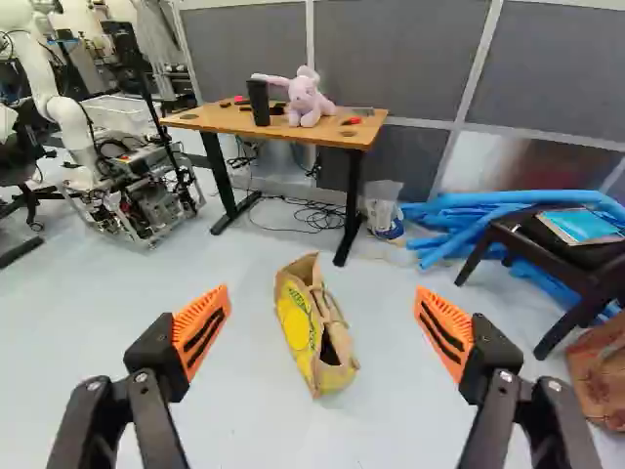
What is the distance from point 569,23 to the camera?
893mm

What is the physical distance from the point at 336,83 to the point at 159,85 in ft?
12.231

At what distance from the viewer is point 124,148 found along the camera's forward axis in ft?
4.263

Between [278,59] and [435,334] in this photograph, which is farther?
[278,59]

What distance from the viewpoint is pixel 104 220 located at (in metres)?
1.439

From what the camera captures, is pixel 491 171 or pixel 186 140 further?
pixel 186 140

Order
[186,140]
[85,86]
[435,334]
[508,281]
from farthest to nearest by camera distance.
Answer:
[85,86] → [186,140] → [508,281] → [435,334]

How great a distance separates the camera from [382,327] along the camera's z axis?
1.048 meters

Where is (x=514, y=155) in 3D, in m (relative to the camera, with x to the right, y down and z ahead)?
(1.030, -0.474, 1.249)

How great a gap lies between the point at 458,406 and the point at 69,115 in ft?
6.606

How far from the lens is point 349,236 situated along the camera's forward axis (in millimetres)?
1376

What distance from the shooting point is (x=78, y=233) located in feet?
5.034

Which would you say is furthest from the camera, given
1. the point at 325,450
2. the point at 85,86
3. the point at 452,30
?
the point at 85,86

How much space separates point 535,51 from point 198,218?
203.5cm

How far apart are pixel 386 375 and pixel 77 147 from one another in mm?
1725

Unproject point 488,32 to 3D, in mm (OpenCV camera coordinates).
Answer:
(718, -914, 983)

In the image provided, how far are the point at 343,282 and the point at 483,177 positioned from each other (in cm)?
102.9

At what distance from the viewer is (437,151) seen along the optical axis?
4.391ft

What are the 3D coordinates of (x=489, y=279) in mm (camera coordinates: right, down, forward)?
(900, 194, 1258)

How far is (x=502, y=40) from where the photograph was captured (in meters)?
0.994

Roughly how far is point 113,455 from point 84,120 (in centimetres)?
157.2

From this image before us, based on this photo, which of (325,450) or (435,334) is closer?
(435,334)

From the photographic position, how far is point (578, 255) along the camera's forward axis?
74.6cm
